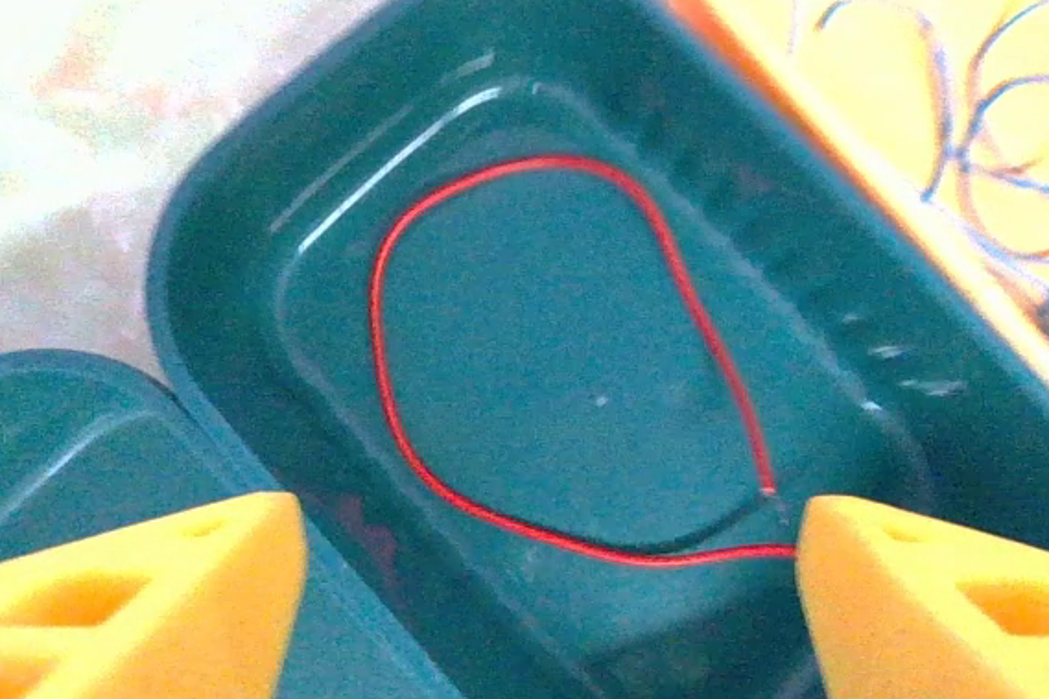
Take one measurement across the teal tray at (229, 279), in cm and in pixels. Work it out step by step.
Real size ≈ 16.0 cm
Edges: (391, 611), (844, 181)
Size in pixels = √((844 − 391)² + (611 − 181)²) = 625 px
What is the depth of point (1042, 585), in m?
0.069
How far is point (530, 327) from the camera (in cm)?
24.7
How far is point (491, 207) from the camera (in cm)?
25.2
